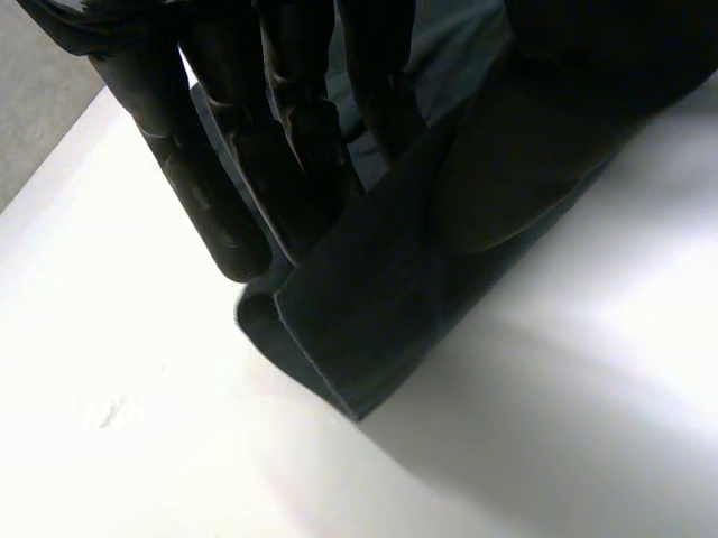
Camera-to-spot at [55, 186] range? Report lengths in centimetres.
63.3 cm
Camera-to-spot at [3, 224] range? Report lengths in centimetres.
65.8 cm
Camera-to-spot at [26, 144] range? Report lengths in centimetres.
68.5 cm
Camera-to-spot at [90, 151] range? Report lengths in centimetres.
63.0 cm
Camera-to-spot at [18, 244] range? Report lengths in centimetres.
59.9 cm
